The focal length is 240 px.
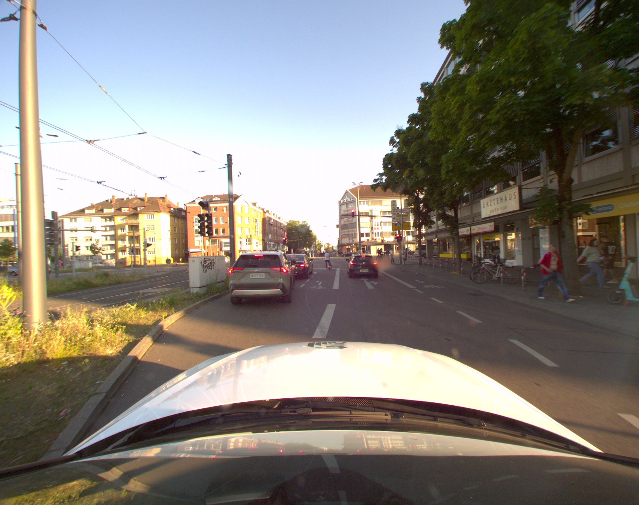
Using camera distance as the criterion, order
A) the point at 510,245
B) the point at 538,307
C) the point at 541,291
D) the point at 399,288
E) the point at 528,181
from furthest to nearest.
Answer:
the point at 510,245
the point at 528,181
the point at 399,288
the point at 541,291
the point at 538,307

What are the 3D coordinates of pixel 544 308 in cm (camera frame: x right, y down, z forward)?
(555, 142, 601)

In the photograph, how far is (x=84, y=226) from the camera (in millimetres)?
70334

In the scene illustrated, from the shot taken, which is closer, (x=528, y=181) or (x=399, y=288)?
(x=399, y=288)

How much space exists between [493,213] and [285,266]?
45.8 feet

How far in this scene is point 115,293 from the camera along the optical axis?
10999mm

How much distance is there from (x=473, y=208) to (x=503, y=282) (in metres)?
11.9

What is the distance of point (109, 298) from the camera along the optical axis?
32.0 feet

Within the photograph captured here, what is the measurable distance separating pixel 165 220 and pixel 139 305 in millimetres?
75917

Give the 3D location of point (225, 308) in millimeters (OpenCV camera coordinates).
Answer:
(-2912, 1672, 7067)

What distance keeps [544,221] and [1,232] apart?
11963cm

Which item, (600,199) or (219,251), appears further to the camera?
(219,251)

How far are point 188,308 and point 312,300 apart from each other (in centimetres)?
364

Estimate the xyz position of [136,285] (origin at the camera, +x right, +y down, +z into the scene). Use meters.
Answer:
(-11.08, 2.02, 14.10)

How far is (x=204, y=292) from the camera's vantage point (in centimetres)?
871

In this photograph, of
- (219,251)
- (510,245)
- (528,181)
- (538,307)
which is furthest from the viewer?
(219,251)

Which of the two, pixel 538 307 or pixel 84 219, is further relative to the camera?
pixel 84 219

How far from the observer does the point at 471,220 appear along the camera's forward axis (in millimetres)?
20361

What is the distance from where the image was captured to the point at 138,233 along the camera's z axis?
67953 millimetres

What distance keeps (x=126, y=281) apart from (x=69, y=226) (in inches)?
3249

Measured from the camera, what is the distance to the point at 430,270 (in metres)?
16.4

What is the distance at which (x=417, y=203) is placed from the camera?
20.3 meters

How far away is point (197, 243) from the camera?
6904cm
